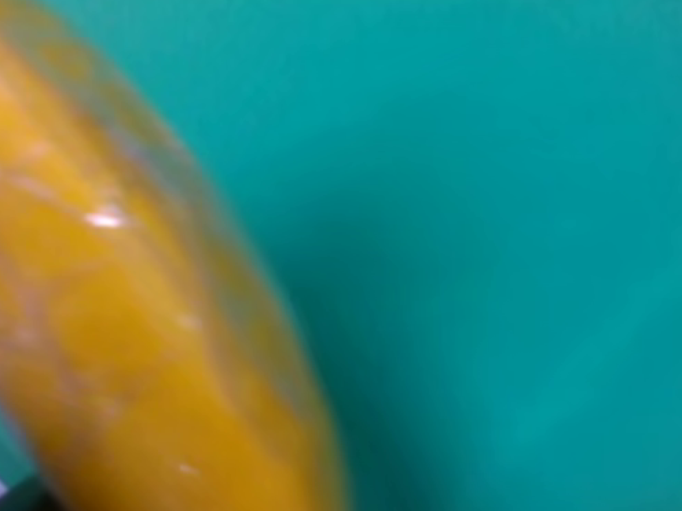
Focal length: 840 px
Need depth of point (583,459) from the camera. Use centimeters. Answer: about 30.2 centimeters
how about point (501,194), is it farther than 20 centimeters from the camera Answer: yep
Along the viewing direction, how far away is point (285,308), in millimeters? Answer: about 296 millimeters
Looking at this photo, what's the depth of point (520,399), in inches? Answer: about 11.8 inches
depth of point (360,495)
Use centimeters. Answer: about 30.8 centimeters
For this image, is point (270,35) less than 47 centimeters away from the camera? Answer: yep
